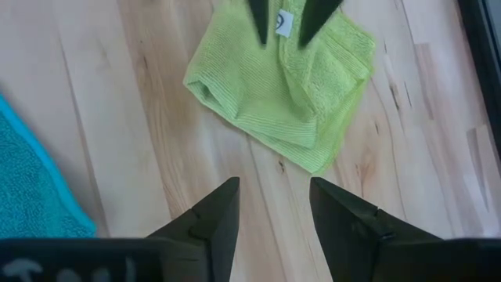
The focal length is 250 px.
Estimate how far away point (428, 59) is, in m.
0.300
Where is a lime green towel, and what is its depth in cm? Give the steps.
Location: (282, 86)
Opposite edges: (207, 30), (356, 103)
Size in the image = √((356 − 207)² + (103 − 30)²) = 166 px
Actual size ≈ 16.1 cm
Distance = focal length × actual size / size in the image = 250 × 16.1 / 166 = 24.2 cm
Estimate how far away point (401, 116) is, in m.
0.278
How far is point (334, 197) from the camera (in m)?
0.081
